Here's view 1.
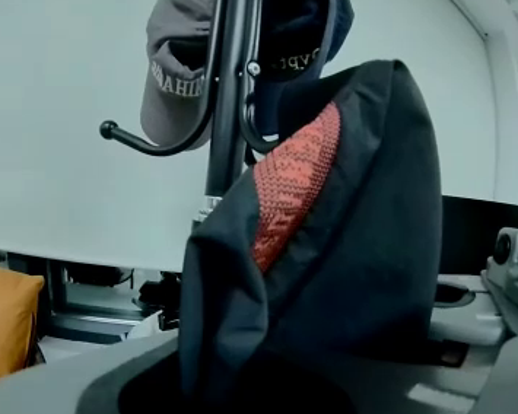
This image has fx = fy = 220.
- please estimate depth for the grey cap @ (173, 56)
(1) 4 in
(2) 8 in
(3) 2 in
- 2
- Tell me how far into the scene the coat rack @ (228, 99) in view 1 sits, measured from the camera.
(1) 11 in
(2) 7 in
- 2
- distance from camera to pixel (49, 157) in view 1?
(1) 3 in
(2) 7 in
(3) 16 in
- 3
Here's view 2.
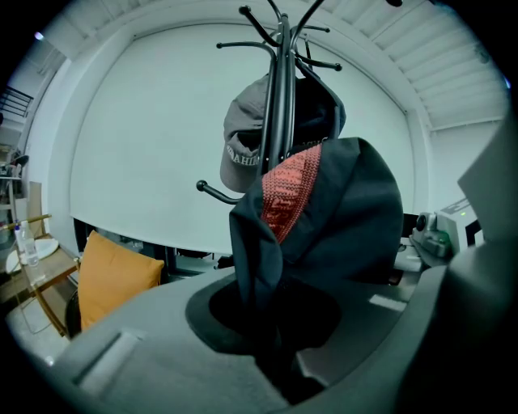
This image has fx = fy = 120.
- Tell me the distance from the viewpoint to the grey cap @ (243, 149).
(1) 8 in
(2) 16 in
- 1
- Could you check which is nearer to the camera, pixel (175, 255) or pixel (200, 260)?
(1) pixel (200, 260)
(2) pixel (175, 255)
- 2
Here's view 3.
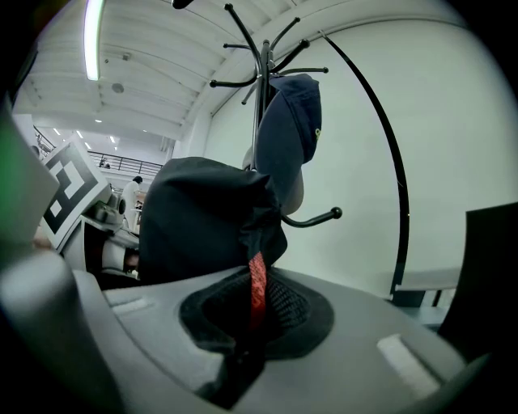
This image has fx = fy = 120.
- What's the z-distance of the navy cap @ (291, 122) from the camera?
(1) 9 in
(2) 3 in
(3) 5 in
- 3
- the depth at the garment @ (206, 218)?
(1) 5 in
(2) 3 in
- 1
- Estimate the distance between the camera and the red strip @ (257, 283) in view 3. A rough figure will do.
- 4 in
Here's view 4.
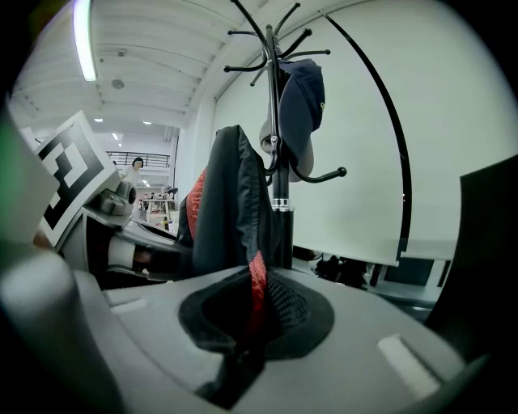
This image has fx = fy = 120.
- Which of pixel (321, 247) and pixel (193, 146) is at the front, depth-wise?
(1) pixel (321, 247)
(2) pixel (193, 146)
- 1
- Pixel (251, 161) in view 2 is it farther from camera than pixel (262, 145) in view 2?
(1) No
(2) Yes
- 2
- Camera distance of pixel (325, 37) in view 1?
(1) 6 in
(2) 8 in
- 1
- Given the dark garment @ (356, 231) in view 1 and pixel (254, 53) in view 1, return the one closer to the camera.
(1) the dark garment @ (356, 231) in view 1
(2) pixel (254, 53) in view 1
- 1
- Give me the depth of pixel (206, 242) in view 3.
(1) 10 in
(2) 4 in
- 2
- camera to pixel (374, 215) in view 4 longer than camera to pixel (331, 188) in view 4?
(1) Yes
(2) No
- 2
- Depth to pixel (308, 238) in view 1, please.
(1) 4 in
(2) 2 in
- 1
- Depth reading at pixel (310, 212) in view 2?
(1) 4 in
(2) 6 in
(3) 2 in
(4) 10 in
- 1
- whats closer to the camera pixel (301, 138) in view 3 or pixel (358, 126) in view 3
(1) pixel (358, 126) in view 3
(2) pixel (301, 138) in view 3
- 2
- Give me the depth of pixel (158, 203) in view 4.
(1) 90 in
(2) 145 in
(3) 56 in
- 1
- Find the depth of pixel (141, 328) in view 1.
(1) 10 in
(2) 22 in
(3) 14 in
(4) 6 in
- 2
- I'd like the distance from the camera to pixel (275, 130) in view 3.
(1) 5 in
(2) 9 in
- 1
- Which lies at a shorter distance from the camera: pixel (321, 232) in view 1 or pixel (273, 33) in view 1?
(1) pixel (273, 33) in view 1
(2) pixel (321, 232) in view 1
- 2
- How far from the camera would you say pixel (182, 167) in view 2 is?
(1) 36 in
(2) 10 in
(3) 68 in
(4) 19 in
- 4
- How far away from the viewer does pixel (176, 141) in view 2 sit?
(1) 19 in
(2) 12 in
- 1
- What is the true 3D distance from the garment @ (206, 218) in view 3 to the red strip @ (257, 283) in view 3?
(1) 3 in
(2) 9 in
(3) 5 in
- 1
